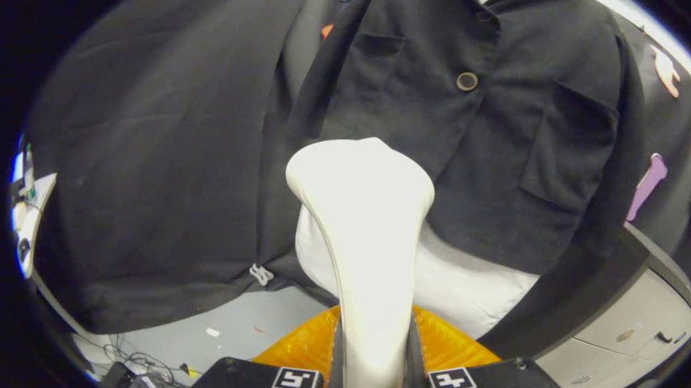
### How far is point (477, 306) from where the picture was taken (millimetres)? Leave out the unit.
239

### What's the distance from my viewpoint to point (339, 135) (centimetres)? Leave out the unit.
31.3

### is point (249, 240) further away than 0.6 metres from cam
yes

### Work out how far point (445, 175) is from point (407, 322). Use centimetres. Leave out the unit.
18.6

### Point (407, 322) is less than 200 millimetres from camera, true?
yes

